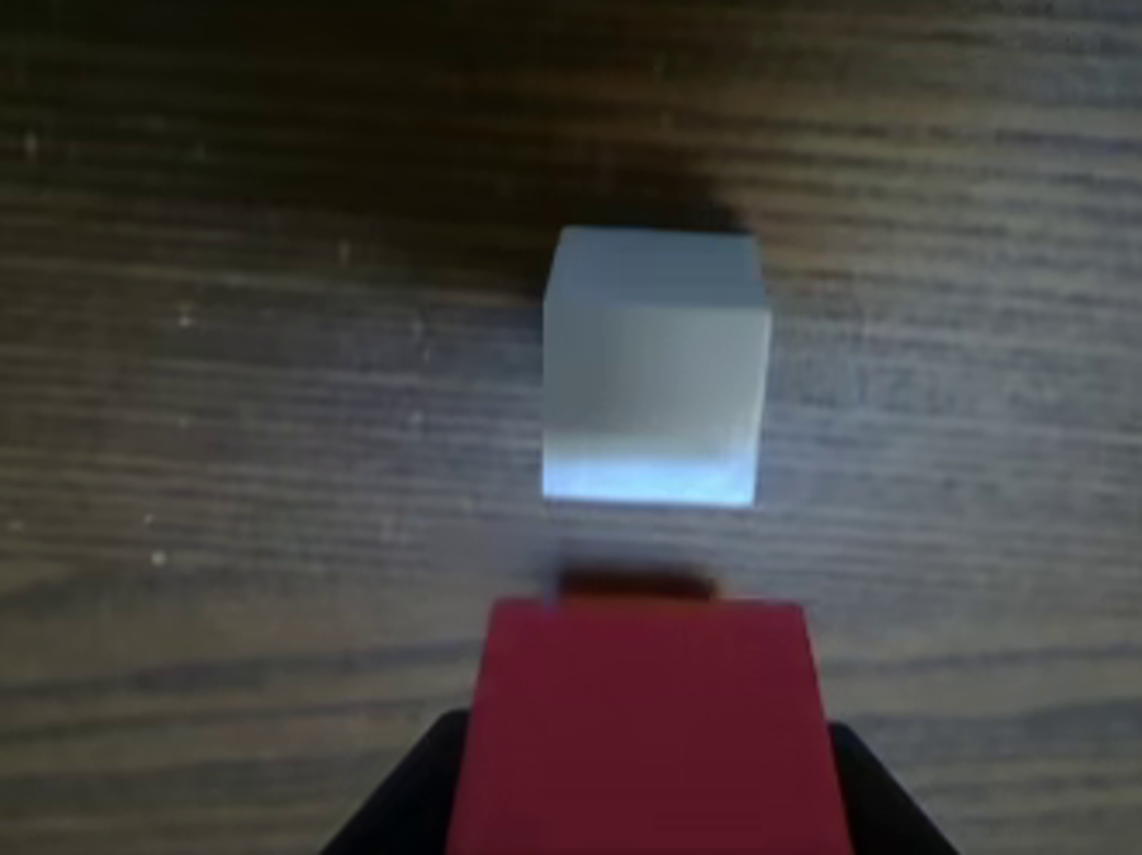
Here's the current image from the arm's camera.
Q: Suppose someone stood far beyond both objects, looking straight back toward the camera. Which would be nearer to them, the pale grey-white cube located at (655, 368) or the red cube located at (652, 773)?
A: the pale grey-white cube
Q: Assuming they are the same real size, which would fill more of this camera's frame, the pale grey-white cube located at (655, 368) or the red cube located at (652, 773)?
A: the red cube
